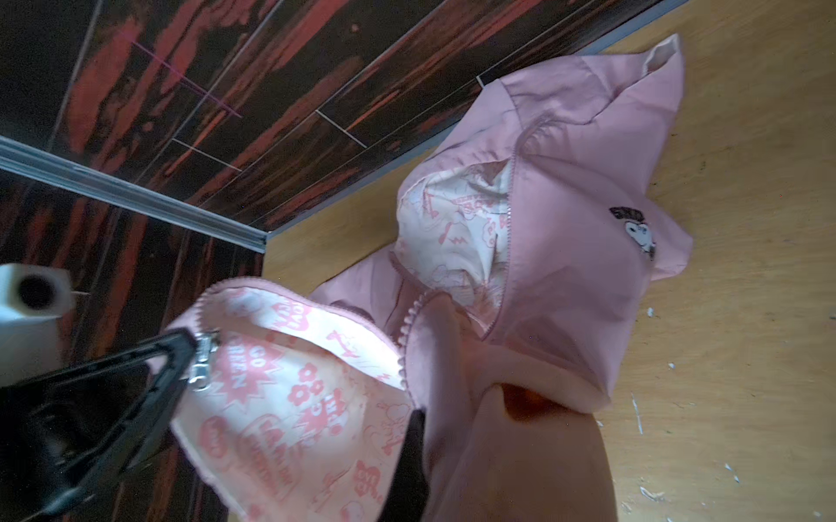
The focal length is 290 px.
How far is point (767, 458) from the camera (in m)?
0.22
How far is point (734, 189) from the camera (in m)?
0.27
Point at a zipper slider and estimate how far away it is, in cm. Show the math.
Pixel: (210, 338)
Endpoints: (198, 391), (209, 331)
Apparent size = √((209 − 198)² + (391 − 331)²) = 61 px
Physical size ≈ 3.8 cm
Distance = focal length × physical size / apparent size = 290 × 3.8 / 61 = 18.1 cm
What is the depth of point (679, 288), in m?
0.27
